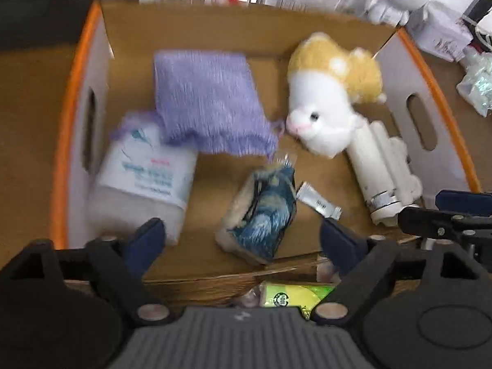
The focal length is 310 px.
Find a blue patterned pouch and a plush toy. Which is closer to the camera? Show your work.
Blue patterned pouch: pixel (262, 213), depth ≈ 21.3 cm
Plush toy: pixel (331, 102), depth ≈ 24.6 cm
Comparison: 21.3 < 24.6
Closer: blue patterned pouch
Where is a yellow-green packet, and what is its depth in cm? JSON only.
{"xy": [294, 294], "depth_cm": 19.1}
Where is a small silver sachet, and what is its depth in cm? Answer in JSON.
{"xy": [316, 200], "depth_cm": 24.7}
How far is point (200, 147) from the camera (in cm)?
20.0
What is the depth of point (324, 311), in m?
0.059
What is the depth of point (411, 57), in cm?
28.8
